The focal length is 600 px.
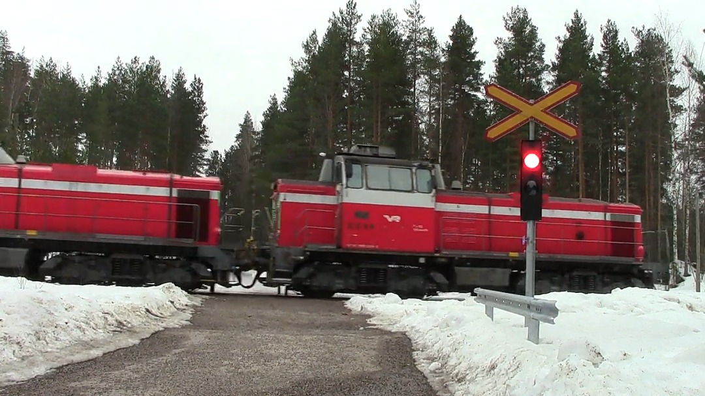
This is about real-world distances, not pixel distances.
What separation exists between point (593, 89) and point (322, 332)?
1146 inches

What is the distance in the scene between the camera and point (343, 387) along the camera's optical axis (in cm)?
550

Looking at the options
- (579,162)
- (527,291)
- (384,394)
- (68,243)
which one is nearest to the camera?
(384,394)

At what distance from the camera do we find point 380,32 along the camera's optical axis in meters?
32.0

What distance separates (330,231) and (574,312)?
7.18 m

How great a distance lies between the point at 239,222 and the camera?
54.0 ft

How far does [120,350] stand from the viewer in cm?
702

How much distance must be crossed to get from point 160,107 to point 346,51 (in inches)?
549

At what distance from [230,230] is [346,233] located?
3268mm

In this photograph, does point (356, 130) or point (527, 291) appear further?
point (356, 130)

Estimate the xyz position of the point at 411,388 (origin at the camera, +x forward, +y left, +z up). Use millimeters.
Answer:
(5543, -543, -1751)

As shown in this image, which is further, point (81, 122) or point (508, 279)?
point (81, 122)

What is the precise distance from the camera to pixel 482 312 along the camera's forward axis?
360 inches

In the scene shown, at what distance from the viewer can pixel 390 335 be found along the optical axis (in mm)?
8891

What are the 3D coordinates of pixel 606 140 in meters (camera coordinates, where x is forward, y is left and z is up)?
(35.88, -15.08, 3.42)

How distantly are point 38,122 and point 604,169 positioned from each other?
121ft

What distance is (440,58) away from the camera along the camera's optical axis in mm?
34250

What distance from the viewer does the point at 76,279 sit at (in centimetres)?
1451

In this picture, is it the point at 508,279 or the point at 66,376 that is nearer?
the point at 66,376

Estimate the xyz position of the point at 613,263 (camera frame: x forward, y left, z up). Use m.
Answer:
(16.66, -7.20, -1.82)

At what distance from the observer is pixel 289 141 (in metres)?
35.8

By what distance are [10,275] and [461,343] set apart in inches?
476

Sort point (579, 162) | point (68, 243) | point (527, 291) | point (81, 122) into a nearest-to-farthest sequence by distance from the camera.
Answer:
point (527, 291), point (68, 243), point (579, 162), point (81, 122)
